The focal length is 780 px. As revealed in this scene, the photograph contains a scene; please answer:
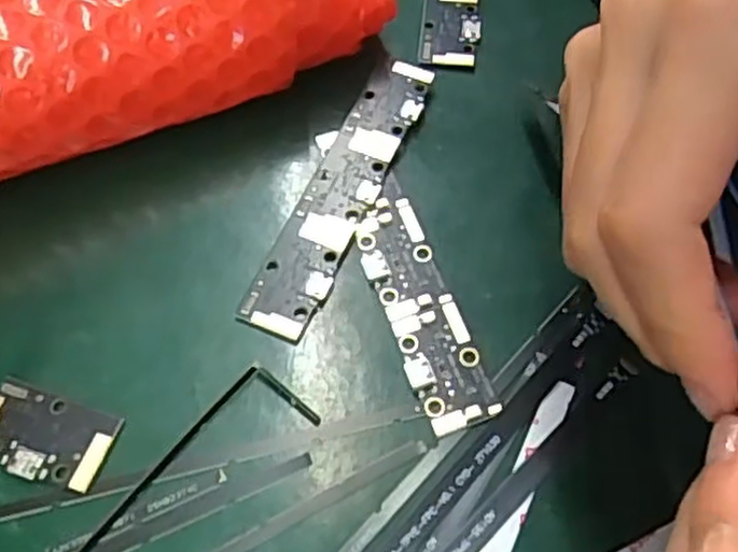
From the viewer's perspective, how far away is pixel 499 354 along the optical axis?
23.3 centimetres

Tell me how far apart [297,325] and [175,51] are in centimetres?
9.1

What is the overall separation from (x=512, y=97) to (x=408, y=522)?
0.498 ft

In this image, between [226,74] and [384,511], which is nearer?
[384,511]

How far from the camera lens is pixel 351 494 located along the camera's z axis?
216 mm

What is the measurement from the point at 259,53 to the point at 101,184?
6.7 cm

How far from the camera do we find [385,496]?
0.215 meters

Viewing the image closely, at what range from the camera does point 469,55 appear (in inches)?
11.16

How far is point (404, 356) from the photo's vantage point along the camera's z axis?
233 mm

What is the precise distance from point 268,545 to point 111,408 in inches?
2.30

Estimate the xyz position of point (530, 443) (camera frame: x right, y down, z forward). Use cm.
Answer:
(4.5, 4.6, 22.2)

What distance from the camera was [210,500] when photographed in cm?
21.4

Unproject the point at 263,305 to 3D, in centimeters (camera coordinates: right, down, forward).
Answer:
(-3.1, 0.8, 23.8)

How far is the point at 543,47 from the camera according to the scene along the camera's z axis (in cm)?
28.8

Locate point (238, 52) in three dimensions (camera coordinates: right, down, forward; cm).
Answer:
(-4.1, -7.1, 24.3)

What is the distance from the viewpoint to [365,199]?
255mm

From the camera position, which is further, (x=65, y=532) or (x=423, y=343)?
(x=423, y=343)

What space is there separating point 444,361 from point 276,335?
50 millimetres

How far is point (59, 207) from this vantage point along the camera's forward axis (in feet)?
0.826

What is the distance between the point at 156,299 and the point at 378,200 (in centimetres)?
7.5
